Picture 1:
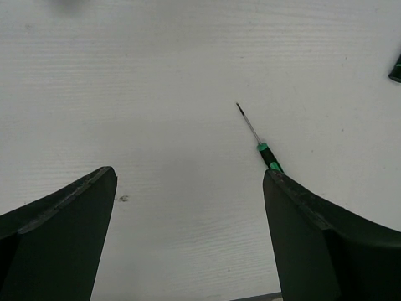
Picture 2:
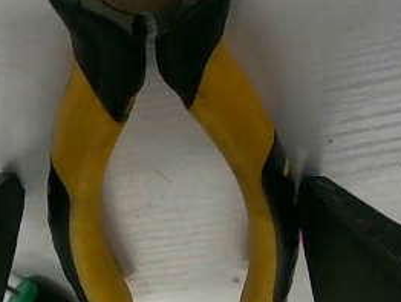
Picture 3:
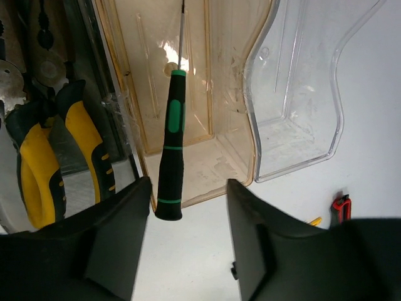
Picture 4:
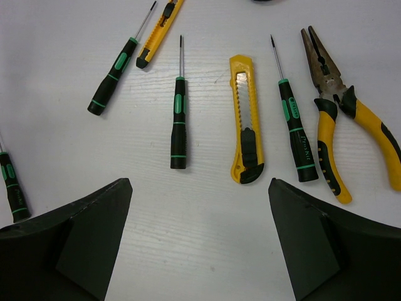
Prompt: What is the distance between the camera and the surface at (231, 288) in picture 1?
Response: Close to 36.6 cm.

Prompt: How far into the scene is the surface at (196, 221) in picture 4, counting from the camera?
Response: I'd estimate 25.9 cm.

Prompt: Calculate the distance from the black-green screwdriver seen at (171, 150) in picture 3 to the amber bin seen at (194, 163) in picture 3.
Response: 7.5 cm

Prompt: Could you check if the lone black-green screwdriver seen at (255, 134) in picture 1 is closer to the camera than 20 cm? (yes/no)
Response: No.

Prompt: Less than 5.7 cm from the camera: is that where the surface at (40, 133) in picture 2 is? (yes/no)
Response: No.

